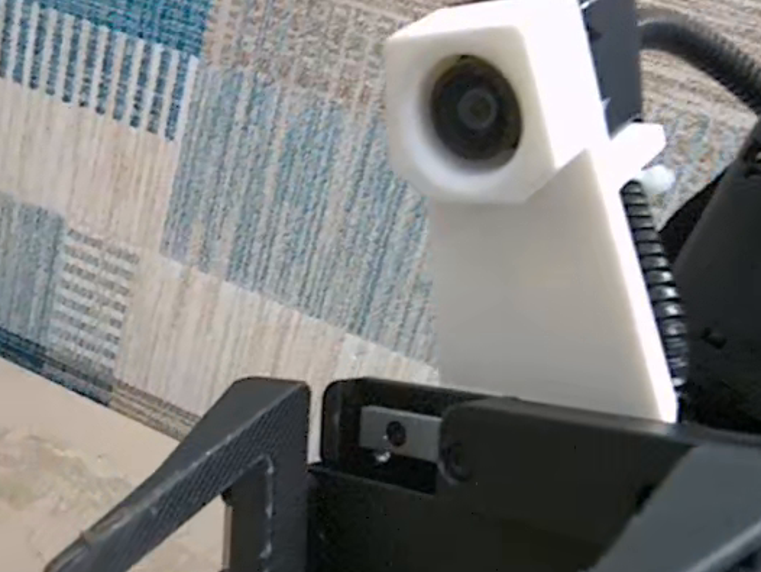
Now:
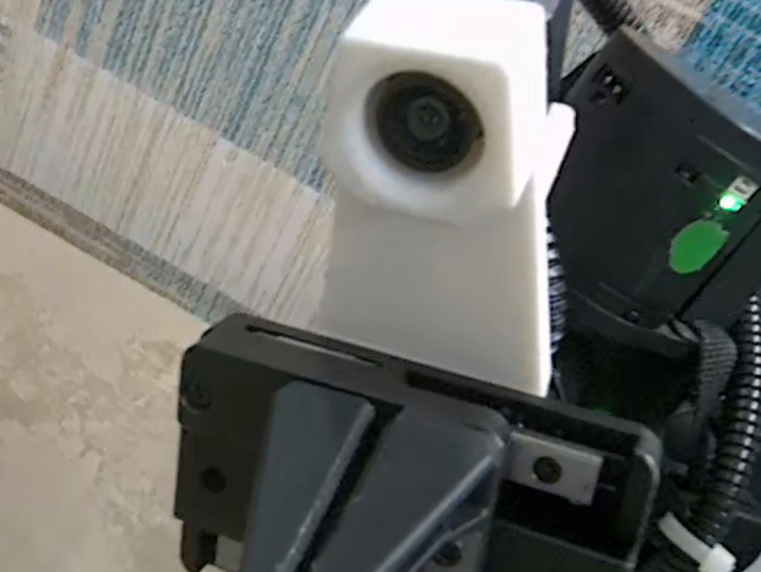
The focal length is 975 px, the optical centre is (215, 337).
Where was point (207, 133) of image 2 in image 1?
[334, 330]
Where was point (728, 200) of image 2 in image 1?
moved
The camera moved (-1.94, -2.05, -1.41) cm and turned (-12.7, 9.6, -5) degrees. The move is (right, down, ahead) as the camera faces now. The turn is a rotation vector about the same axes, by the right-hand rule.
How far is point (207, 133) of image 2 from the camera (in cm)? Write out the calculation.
In image 1: (334, 330)
Lens distortion: small, but non-square pixels can throw off triangulation
Depth ~ 72.3 cm
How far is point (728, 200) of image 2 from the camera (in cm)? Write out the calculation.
In image 1: it moved, so can't triangulate
Depth ~ 24.5 cm
